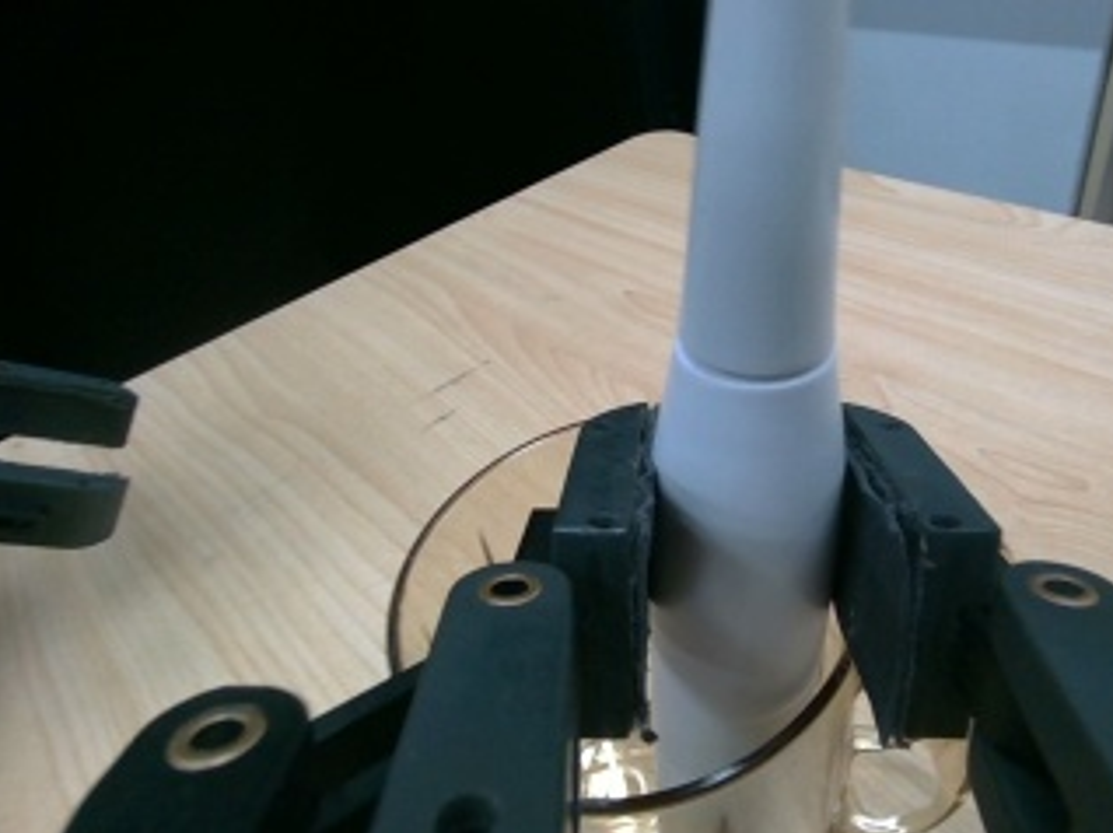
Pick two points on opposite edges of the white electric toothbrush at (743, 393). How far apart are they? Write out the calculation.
True span: about 1.9 cm
Endpoints: (667, 392), (839, 395)
Apparent span = sqrt((839 - 667)^2 + (395 - 392)^2) = 172 px
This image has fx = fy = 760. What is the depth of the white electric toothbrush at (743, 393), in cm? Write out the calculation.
Depth = focal length * true span / apparent span = 760 * 1.9 / 172 = 8.4 cm
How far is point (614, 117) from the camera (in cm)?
143.4
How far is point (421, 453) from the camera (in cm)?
31.0
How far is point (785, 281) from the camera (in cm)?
7.6
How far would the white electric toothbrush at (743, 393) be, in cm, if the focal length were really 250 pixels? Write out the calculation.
Depth = focal length * true span / apparent span = 250 * 1.9 / 172 = 2.8 cm
